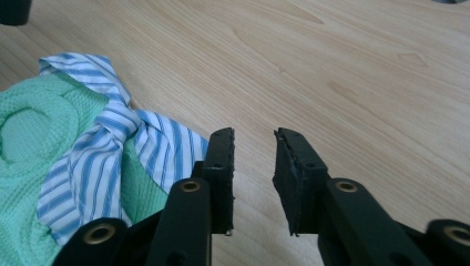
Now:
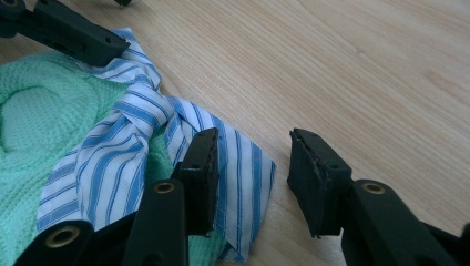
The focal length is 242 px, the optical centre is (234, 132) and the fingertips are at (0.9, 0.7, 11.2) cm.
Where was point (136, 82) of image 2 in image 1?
[112, 101]
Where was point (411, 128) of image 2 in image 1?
[318, 123]
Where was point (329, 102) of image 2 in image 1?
[259, 109]
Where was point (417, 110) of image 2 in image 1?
[322, 110]
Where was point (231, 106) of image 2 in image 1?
[184, 117]
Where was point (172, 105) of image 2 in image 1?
[140, 116]
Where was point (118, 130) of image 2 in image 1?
[99, 137]
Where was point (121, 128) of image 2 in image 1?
[102, 135]
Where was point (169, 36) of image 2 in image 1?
[136, 67]
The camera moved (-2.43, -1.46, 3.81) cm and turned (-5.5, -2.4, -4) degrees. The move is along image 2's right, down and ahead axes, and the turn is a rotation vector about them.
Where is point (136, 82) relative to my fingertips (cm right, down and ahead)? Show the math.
In image 1: (112, 101)
Lens distortion: small, but there's too little parallax to triangulate reliably
Depth ~ 12.3 cm
Right of the camera = (x - centre x) * depth / focal length = (136 - 234) * 12.3 / 242 = -5.0 cm
Down from the camera = (y - centre y) * depth / focal length = (82 - 132) * 12.3 / 242 = -2.5 cm
From the fingertips = (right, down, depth) - fingertips = (-5.0, -2.5, 12.3) - (0.9, 0.7, 11.2) = (-5.9, -3.2, 1.1) cm
Is that point where the fingertips would close? no
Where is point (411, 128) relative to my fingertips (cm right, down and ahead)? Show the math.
In image 1: (318, 123)
Lens distortion: small
Corrected for the turn = (318, 123) rotated by (5.5, 2.4, 4) degrees = (331, 106)
Parallax in x = 331 - 411 = -80 px
Pixels from centre = 331 - 234 = 97 px
Depth = (focal length * move right - pixels from centre * move ahead) / parallax = (242 * (-2.43) - 97 * 3.81) / (-80) = (-588.06 - 369.57) / (-80) = -957.63 / (-80) = 12.0 cm
Right of the camera = (x - centre x) * depth / focal length = (411 - 234) * 12.0 / 242 = 8.8 cm
Down from the camera = (y - centre y) * depth / focal length = (128 - 132) * 12.0 / 242 = -0.2 cm
From the fingertips = (right, down, depth) - fingertips = (8.8, -0.2, 12.0) - (0.9, 0.7, 11.2) = (7.9, -0.9, 0.8) cm
Is that point where the fingertips would close? no
